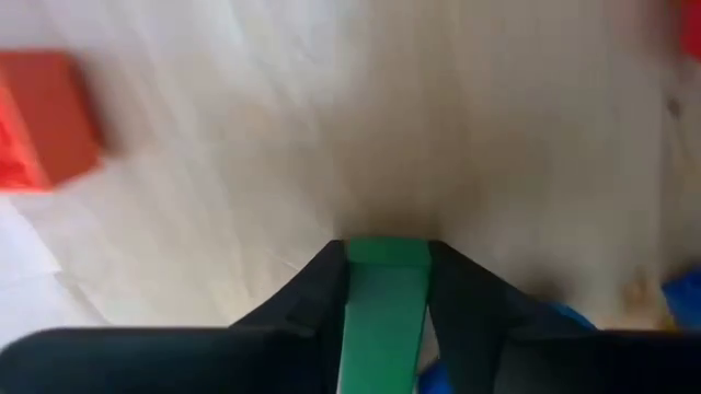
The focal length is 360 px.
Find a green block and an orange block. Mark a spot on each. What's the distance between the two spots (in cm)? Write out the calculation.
Green block: pixel (383, 301), depth ≈ 9.9 cm
Orange block: pixel (44, 122), depth ≈ 8.1 cm
Offset in the image plane ≈ 9.2 cm
Depth offset = 9.9 - 8.1 = 1.8 cm
Total distance = sqrt(offset in the image plane^2 + depth offset^2) = sqrt(9.2^2 + 1.8^2) = 9.4 cm
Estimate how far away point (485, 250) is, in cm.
10.7
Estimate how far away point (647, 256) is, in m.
0.10
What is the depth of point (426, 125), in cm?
9.3
